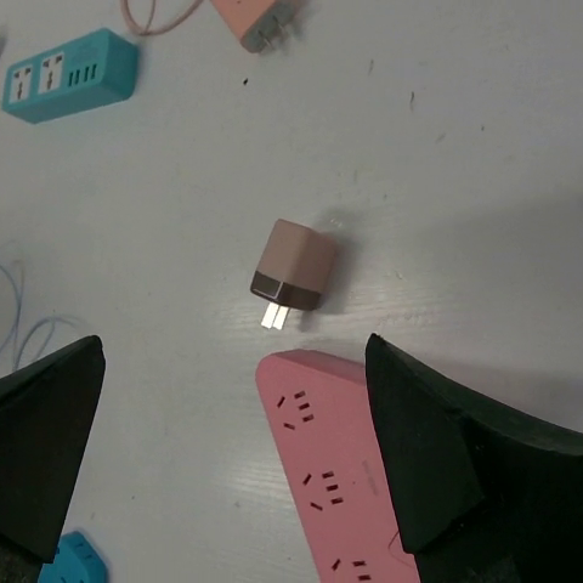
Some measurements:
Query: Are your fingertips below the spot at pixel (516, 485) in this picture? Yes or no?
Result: No
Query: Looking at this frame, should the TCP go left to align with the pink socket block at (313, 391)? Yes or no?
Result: No
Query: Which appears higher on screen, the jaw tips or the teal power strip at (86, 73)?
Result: The teal power strip at (86, 73)
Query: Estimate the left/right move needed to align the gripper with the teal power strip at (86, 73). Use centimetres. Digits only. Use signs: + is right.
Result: -13.4
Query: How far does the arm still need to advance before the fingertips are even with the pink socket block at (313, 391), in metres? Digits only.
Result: 0.036
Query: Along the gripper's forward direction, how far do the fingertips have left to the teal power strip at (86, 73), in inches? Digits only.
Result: 12.3
